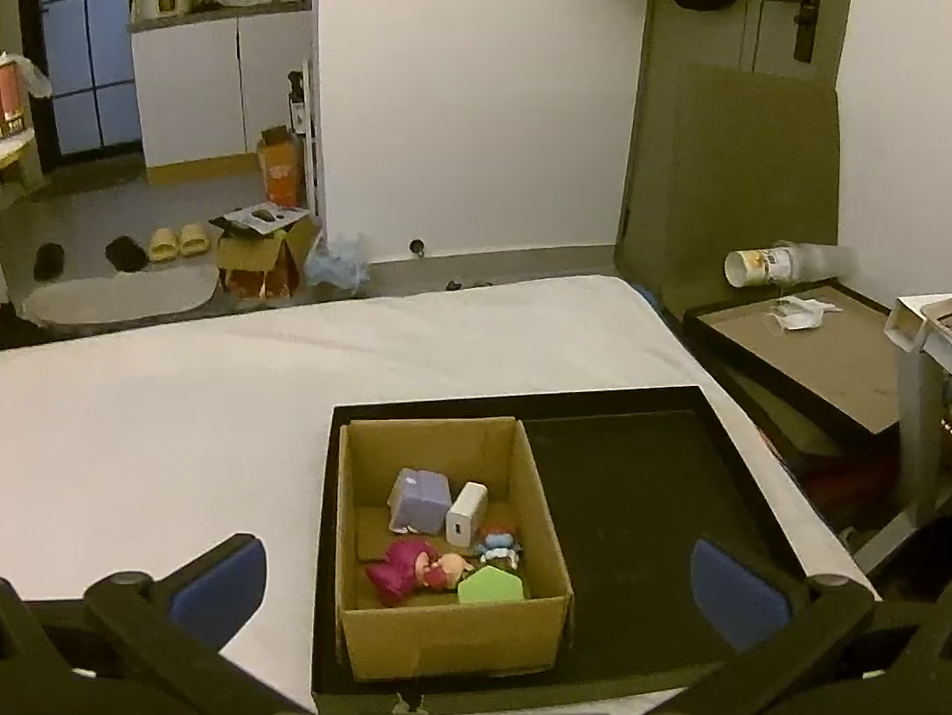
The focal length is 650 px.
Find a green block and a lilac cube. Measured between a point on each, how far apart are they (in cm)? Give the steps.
Green block: pixel (488, 578), depth: about 45.6 cm
Lilac cube: pixel (420, 500), depth: about 54.3 cm
Gap in the image plane: about 7.0 cm
Depth gap = 54.3 - 45.6 = 8.7 cm
Straight-line distance = sqrt(gap in the image plane^2 + depth gap^2) = sqrt(7.0^2 + 8.7^2) = 11.2 cm
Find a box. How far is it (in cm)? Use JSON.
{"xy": [429, 634], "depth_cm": 40.4}
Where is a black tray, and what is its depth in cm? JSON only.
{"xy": [643, 472], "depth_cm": 65.8}
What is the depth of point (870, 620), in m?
0.078
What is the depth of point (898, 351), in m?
0.559
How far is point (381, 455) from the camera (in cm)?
55.9
